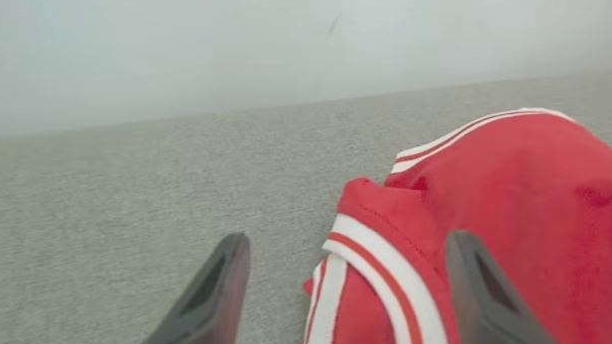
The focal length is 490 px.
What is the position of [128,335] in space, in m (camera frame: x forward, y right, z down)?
(0.184, -0.068, 0.063)

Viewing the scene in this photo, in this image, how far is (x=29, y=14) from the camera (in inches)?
16.11

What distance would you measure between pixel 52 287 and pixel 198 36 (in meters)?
0.309

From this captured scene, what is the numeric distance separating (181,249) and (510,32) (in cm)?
50.3

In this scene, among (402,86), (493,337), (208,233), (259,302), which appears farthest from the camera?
(402,86)

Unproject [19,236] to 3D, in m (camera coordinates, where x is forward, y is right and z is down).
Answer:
(0.227, -0.130, 0.030)

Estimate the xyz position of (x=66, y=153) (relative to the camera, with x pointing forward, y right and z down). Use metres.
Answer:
(0.297, -0.140, -0.010)

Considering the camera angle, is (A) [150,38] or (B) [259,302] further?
(A) [150,38]

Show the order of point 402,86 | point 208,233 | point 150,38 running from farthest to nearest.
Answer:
point 402,86 > point 150,38 > point 208,233

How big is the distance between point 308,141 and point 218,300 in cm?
23.1

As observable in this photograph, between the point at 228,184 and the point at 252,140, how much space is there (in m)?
0.054

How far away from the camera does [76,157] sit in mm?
289

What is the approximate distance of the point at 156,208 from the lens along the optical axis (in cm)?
24.7

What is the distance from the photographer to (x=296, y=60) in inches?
19.84

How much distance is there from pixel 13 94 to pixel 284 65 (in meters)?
0.241

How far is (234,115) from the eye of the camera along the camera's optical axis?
35.7 cm

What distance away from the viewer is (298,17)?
482 millimetres

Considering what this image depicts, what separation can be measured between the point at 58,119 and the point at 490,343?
1.518 ft

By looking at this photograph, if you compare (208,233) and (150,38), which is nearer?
(208,233)

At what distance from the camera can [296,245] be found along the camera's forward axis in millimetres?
227

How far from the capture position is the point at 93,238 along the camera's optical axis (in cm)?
22.7

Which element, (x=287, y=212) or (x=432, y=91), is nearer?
(x=287, y=212)

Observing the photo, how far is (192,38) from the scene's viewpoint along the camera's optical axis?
0.461 meters
